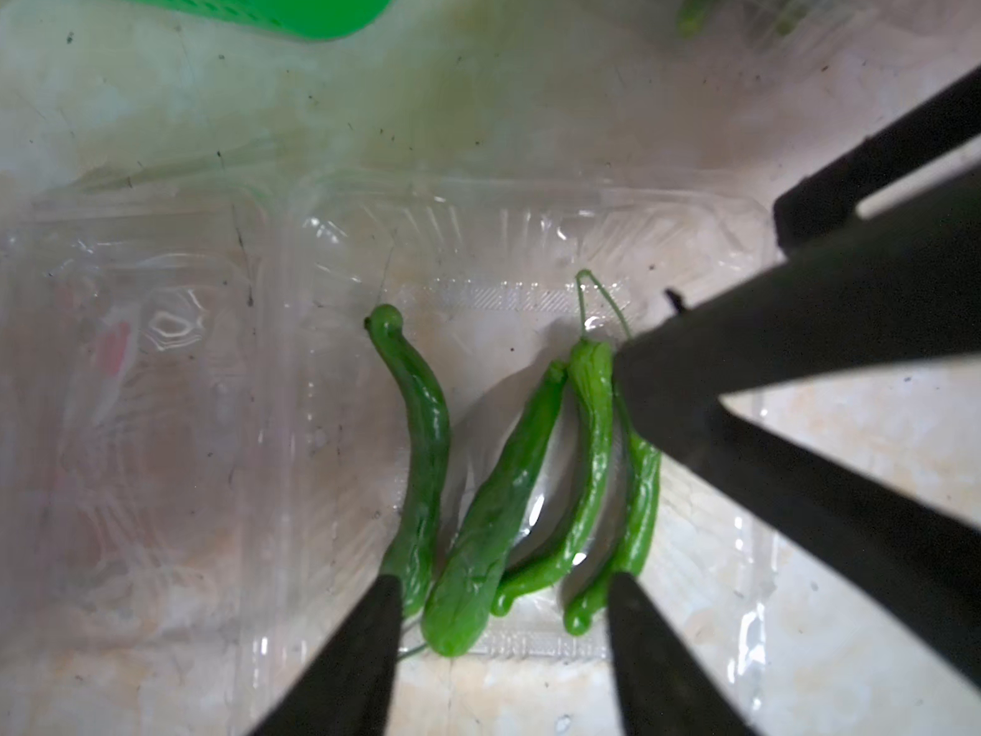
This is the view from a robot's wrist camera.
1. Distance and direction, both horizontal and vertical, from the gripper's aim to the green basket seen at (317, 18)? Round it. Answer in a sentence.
Jog 0.06 m to the left and 0.12 m up.
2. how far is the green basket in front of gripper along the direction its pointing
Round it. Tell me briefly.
0.12 m in the pointing direction.
